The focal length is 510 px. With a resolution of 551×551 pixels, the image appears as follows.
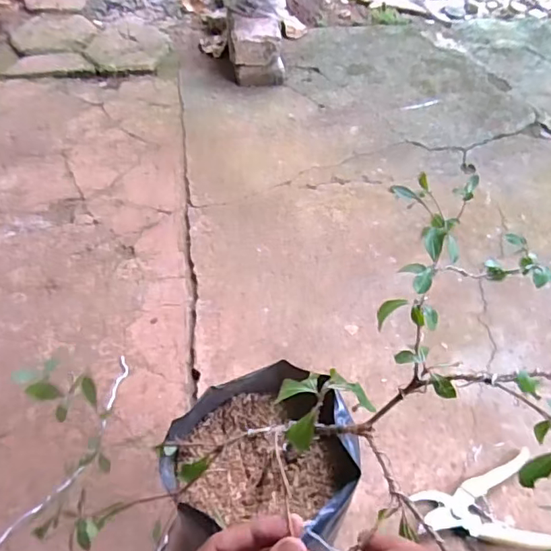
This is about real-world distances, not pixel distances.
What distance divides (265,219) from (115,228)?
24.4 centimetres

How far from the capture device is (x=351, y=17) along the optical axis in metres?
1.467

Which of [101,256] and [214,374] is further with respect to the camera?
[101,256]

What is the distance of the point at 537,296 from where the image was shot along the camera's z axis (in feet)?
2.486

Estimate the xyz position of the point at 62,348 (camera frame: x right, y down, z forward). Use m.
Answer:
(-0.280, 0.096, 0.674)

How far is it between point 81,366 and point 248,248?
29.7cm

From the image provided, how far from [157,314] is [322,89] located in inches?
27.71

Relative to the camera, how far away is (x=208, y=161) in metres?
0.947

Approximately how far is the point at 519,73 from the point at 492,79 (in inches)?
3.14

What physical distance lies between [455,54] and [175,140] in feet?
2.518

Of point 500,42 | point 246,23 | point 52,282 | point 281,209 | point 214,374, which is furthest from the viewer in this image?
point 500,42

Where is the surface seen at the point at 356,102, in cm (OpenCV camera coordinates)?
(17.8, -38.0, 112.0)

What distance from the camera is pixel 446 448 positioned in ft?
1.959

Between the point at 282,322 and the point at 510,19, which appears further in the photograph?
the point at 510,19

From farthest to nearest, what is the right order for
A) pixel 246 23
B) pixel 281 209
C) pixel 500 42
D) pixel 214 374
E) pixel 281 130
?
1. pixel 500 42
2. pixel 246 23
3. pixel 281 130
4. pixel 281 209
5. pixel 214 374

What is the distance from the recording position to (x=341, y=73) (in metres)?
1.210

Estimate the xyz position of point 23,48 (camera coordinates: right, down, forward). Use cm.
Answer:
(-60.4, -54.3, 122.4)

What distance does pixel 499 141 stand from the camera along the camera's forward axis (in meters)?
1.022

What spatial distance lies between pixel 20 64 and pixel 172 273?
775mm

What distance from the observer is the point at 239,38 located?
43.19 inches

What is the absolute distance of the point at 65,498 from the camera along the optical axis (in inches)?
21.39

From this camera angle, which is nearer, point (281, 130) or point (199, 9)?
point (281, 130)

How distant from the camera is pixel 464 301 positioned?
0.746 meters
